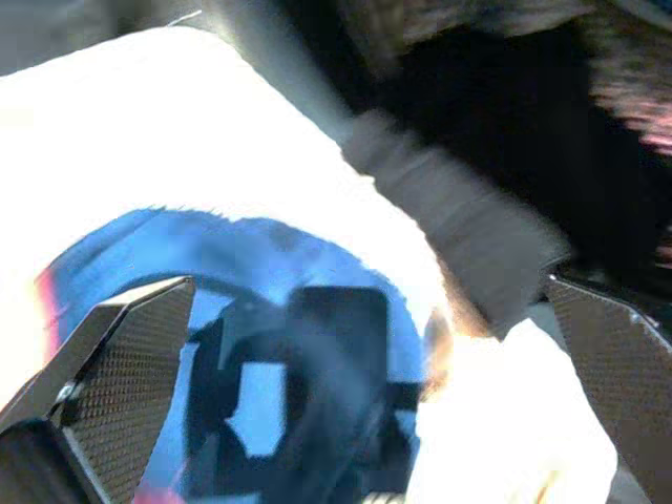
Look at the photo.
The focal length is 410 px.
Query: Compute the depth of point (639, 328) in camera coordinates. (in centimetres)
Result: Maybe 7.1cm.
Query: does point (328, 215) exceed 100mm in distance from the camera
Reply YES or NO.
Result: YES
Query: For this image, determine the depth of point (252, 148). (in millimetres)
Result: Somewhere near 219mm.
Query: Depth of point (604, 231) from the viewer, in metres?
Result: Estimated at 0.183m.
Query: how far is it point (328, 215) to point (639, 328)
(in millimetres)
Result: 153mm or so.
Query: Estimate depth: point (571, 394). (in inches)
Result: Roughly 7.0in.
